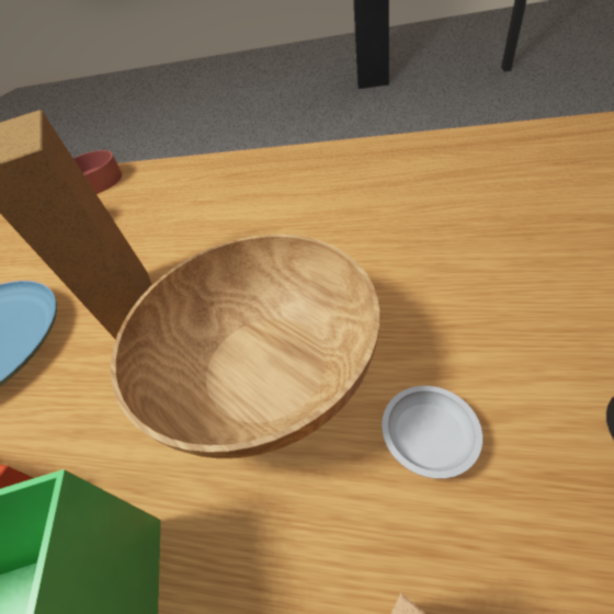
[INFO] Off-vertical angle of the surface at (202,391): 54°
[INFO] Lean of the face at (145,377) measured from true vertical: 28°
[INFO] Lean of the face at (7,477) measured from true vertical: 1°
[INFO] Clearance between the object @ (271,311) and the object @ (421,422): 0.027 meters
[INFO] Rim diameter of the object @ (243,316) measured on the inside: 0.173 meters
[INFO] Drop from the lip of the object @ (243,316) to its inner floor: 0.059 meters
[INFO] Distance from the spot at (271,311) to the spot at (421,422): 0.152 meters
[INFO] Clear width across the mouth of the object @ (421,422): 0.051 meters
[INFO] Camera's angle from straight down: 43°
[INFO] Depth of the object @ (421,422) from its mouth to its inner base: 0.009 meters
